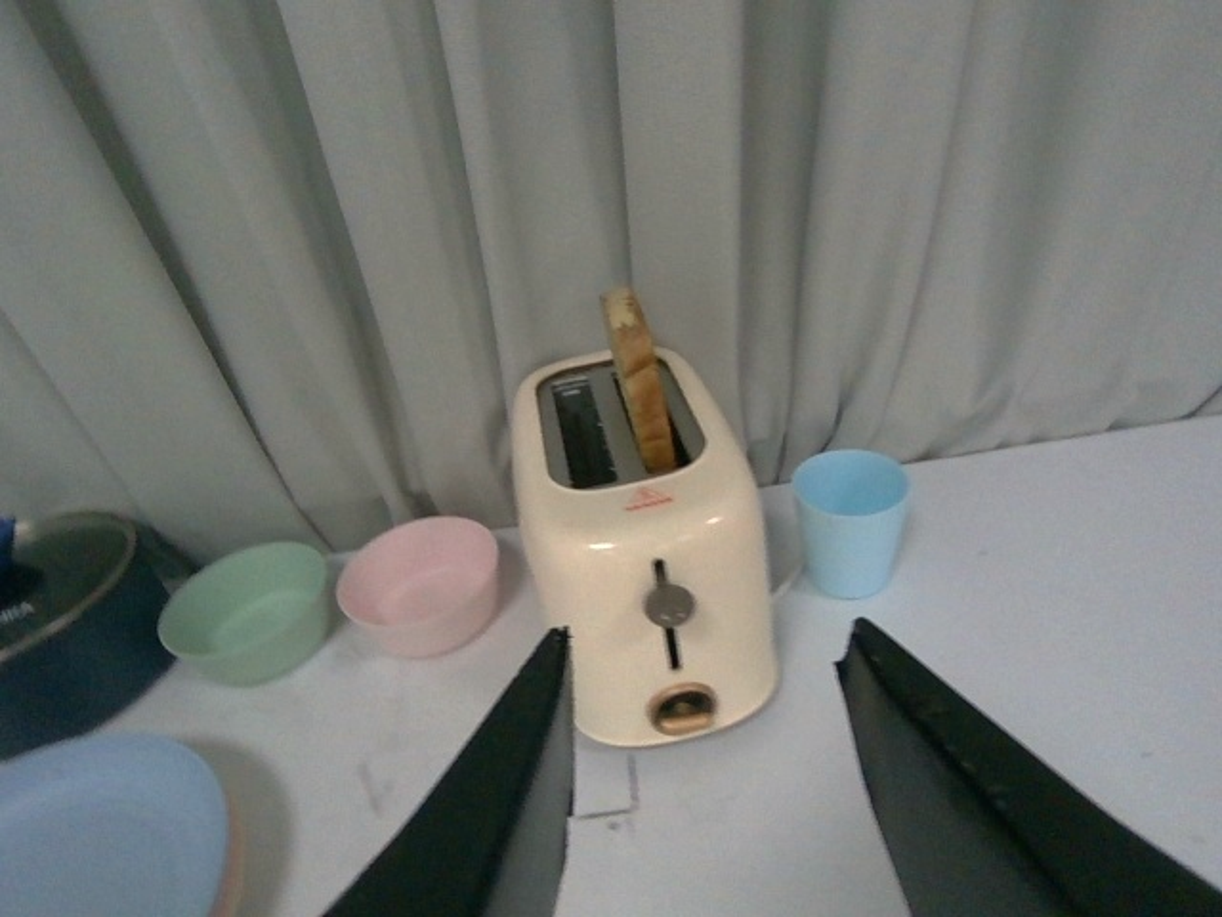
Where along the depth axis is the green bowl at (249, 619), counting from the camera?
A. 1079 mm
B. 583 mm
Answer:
B.
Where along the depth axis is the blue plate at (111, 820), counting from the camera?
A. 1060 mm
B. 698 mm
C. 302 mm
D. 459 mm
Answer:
D.
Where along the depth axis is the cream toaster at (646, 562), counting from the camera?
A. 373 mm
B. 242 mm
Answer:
A.
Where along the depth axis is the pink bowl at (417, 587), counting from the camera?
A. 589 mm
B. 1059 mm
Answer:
A.
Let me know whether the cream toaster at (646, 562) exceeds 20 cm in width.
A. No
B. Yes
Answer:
A.
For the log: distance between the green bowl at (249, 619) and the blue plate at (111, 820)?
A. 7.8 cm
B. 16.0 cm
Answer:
B.
